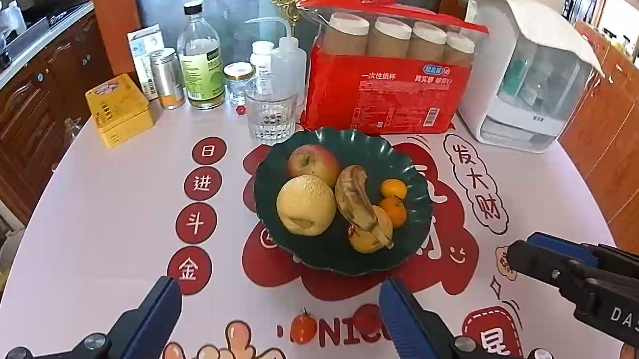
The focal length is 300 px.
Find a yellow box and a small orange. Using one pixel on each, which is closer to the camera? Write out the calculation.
Yellow box: pixel (119, 105), depth ≈ 46.8 cm
Small orange: pixel (394, 207), depth ≈ 34.8 cm
Comparison: 34.8 < 46.8
Closer: small orange
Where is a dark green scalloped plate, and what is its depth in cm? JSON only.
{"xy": [328, 251], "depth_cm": 34.0}
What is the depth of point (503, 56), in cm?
34.0
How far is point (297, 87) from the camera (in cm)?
44.2
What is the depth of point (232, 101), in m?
0.526
